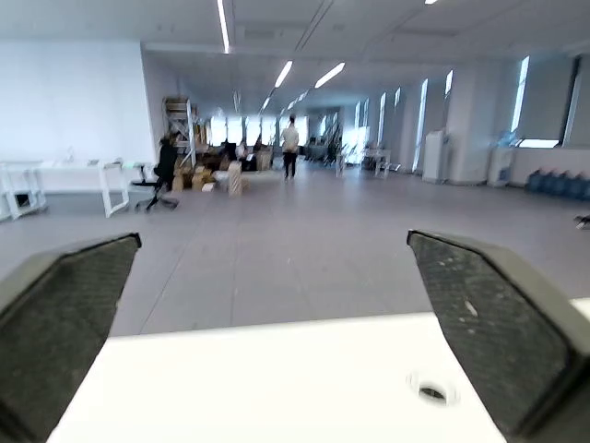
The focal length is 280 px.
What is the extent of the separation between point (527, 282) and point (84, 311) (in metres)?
0.102

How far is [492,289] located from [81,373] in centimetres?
10.0

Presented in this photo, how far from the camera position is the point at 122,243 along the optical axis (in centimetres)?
8.8

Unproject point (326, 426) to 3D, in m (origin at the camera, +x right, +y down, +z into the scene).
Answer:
(0.036, 0.221, 0.321)

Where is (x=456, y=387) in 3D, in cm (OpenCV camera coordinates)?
(21.9, 20.7, 37.9)

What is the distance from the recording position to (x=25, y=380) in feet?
0.172

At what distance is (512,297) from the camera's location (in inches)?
2.20

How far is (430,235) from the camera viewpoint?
83 millimetres

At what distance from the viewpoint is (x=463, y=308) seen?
0.069m

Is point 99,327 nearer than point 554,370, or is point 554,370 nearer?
point 554,370

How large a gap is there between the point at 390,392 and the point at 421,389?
43 mm

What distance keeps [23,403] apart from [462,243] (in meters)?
0.100

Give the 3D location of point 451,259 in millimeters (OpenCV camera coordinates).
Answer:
(41, 7, 74)

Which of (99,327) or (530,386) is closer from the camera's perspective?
(530,386)

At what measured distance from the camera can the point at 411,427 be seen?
0.321 metres

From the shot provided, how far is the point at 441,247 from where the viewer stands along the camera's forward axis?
7.7 centimetres

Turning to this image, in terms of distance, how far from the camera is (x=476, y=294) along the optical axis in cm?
6.5

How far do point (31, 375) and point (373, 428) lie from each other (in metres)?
0.359

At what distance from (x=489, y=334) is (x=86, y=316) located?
0.318 feet

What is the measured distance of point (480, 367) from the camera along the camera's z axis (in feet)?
0.211
